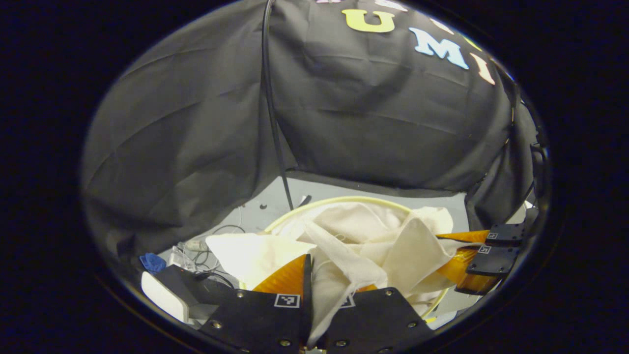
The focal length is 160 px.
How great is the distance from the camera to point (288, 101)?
2.524ft

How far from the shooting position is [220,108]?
589mm

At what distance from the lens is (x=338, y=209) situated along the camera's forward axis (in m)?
0.301

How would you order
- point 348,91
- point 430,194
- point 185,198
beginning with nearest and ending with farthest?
point 185,198 < point 348,91 < point 430,194

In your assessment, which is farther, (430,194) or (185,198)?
(430,194)

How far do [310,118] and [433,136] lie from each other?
681 millimetres

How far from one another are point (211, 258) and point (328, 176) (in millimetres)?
839

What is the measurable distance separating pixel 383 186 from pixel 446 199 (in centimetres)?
49.5

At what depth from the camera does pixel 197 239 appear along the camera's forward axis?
1.971 ft

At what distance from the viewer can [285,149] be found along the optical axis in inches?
33.64

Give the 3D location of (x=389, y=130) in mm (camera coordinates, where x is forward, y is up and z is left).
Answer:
(707, 292, -395)

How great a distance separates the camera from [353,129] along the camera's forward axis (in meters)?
0.770

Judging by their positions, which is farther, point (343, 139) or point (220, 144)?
point (343, 139)

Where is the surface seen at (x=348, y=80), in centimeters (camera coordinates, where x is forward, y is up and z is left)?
(63.3, 56.8, -17.5)

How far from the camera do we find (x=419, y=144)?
2.236ft

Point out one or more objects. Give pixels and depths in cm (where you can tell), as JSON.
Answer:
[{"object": "blue rag", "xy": [150, 261]}, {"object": "thin black pole", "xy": [271, 107]}, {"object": "grey floor", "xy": [353, 191], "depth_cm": 83.2}, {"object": "white box", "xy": [164, 300]}, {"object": "cream garment", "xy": [364, 246]}]

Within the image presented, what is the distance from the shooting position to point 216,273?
0.488 meters

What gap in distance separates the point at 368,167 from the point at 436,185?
50.2cm
